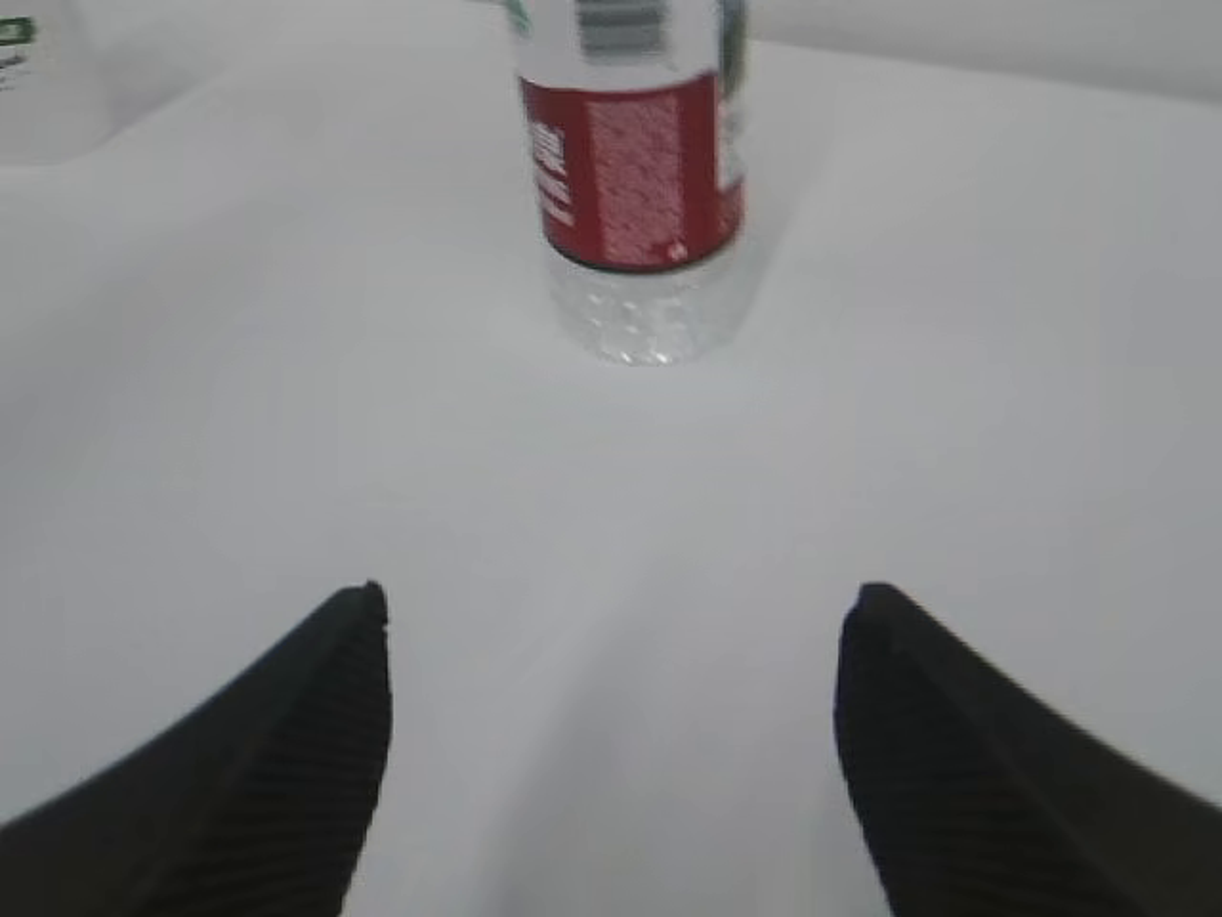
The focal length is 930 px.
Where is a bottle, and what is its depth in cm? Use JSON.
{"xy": [631, 81], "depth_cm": 22.9}
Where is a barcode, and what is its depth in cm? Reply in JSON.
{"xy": [621, 29], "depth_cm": 22.0}
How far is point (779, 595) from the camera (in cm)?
22.7
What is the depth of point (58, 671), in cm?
22.5
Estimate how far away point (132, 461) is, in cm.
27.6
